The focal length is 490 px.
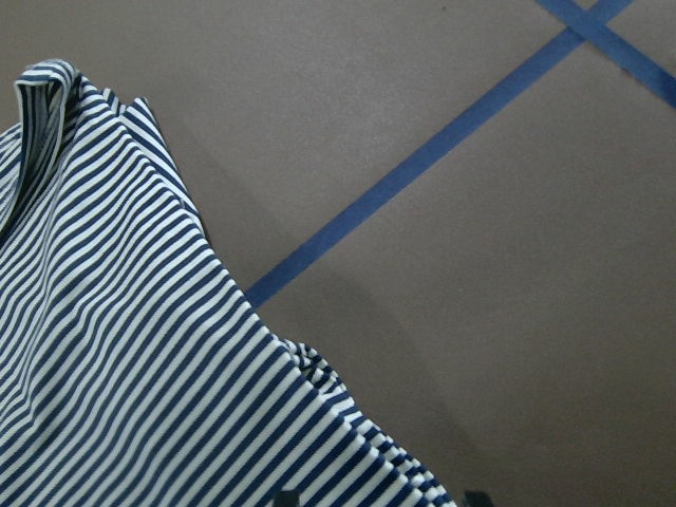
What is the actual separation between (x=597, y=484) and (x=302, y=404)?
0.104m

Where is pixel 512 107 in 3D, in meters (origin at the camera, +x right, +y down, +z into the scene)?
(0.073, -0.061, 0.206)

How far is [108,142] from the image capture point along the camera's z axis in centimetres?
23.5

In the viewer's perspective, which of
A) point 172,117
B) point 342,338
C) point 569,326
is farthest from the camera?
point 172,117

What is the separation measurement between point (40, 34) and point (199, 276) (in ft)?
0.710

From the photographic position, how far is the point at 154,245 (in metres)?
0.208

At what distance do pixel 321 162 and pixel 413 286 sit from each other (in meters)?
0.072

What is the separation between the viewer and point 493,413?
0.177m

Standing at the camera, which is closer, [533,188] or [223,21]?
[533,188]

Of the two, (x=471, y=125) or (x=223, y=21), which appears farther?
(x=223, y=21)

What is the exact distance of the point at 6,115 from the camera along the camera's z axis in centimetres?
28.7

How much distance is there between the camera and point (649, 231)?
17.9 cm

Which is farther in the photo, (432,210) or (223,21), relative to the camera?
(223,21)

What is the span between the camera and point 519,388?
0.580 ft

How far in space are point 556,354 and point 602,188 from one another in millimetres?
66

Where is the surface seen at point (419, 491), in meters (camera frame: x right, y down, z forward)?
(0.028, 0.082, 0.168)

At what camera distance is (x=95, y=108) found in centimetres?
24.2

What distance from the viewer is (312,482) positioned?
175 millimetres

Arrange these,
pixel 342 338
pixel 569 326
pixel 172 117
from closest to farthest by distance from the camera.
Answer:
pixel 569 326 → pixel 342 338 → pixel 172 117

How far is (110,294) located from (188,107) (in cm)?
10.5

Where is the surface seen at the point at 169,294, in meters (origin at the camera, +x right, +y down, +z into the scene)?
(-0.069, 0.017, 0.197)

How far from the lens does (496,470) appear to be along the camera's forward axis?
172 millimetres

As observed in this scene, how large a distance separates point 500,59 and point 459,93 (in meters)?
0.023
